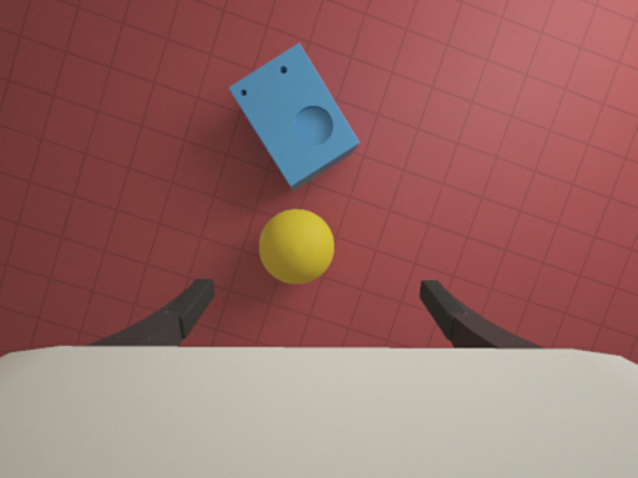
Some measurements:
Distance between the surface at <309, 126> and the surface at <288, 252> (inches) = 4
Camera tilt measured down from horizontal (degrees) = 86
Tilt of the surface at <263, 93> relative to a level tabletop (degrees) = 0
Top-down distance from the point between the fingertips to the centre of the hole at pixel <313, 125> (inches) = 4
